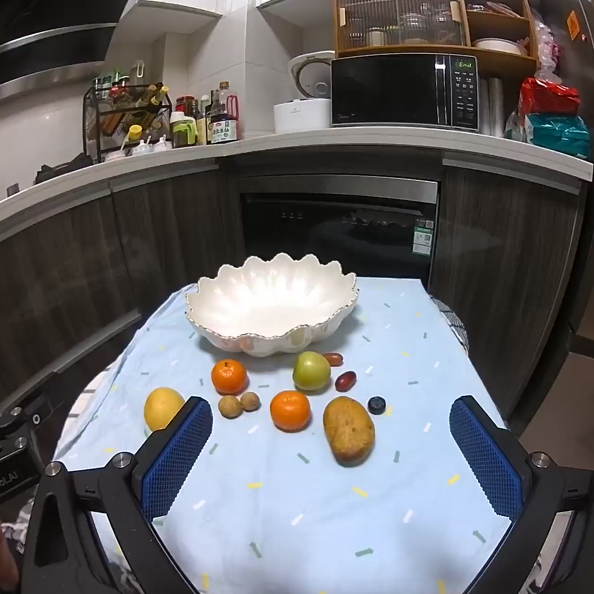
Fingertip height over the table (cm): 16.0
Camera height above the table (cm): 25.7
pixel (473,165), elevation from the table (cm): 27.0
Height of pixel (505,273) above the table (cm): 4.5
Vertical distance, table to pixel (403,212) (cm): 14.3
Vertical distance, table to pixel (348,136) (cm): 31.8
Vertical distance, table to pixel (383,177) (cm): 22.1
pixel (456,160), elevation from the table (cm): 27.8
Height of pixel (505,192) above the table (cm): 22.6
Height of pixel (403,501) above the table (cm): 0.0
